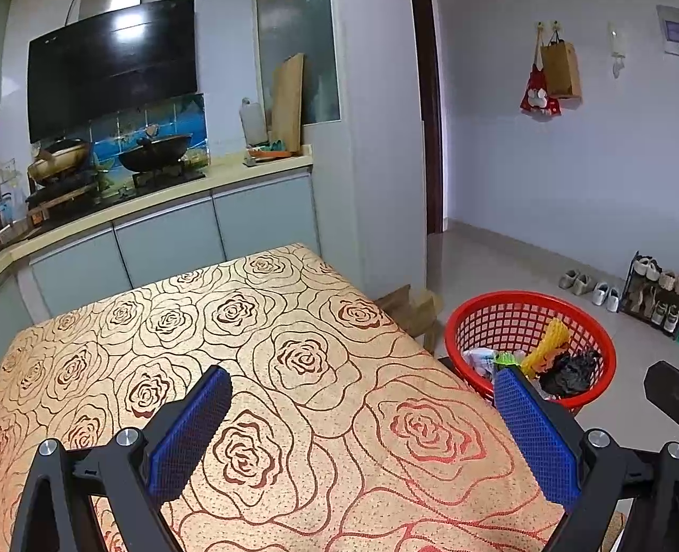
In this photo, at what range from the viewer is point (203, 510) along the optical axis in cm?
17.5

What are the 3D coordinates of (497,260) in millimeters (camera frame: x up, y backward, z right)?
(105, -1960, 1029)

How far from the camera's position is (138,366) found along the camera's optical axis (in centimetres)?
32.8

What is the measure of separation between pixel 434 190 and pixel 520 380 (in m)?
2.481

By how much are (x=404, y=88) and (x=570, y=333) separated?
93.9cm

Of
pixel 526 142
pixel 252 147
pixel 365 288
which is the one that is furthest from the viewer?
pixel 526 142

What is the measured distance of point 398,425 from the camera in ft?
0.779

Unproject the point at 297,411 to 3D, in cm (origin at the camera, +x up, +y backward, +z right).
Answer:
(-11.6, -26.4, -3.7)

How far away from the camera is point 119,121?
115.0cm

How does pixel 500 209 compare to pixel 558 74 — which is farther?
pixel 500 209

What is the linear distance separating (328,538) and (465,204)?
8.155ft

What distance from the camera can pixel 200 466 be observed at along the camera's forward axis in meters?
0.211

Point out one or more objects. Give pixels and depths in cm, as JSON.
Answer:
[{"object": "kitchen counter", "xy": [148, 203], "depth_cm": 92.4}, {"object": "rose-pattern cloth", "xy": [255, 351], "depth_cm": 34.5}]

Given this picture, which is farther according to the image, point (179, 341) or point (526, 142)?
point (526, 142)

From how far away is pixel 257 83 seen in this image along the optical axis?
143.3 cm

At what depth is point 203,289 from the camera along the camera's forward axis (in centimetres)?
49.7

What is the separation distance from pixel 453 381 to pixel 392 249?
0.927 meters

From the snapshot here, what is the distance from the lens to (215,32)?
3.944 ft
